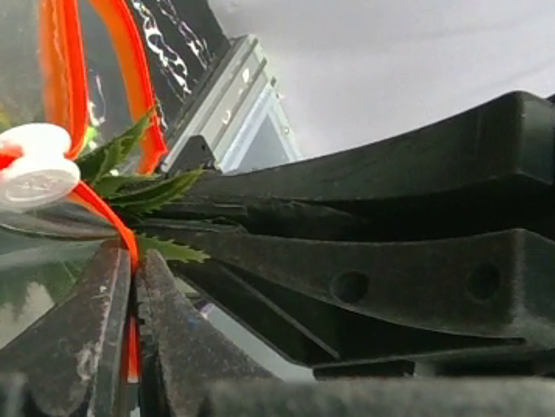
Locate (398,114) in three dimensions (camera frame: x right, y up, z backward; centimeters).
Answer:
(13.8, 11.2, -83.4)

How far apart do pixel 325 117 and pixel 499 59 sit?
0.209 meters

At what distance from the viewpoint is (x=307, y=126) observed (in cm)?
88.5

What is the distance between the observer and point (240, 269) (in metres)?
0.196

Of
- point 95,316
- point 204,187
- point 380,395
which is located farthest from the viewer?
point 204,187

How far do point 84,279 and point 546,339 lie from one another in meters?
0.093

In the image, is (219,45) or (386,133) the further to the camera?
(386,133)

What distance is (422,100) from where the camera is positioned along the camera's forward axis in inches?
31.99

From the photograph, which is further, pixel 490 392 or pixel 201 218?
pixel 201 218

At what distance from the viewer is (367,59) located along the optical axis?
0.793 metres

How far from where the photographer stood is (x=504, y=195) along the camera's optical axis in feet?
0.535

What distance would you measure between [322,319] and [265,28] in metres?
0.644

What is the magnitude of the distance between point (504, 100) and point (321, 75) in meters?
0.676

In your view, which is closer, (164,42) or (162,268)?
(162,268)

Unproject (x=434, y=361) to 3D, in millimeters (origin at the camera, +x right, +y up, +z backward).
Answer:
(38, -38, -180)

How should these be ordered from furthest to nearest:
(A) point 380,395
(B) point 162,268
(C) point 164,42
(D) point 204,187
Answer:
(C) point 164,42 → (D) point 204,187 → (B) point 162,268 → (A) point 380,395

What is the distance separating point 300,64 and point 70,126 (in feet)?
2.294

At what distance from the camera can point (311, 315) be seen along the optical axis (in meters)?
0.201

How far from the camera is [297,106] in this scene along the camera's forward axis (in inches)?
34.11

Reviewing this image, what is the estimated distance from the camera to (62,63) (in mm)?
150

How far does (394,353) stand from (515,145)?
0.064 meters

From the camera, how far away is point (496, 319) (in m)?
0.146

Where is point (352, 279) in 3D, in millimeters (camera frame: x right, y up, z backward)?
(17, -17, -173)
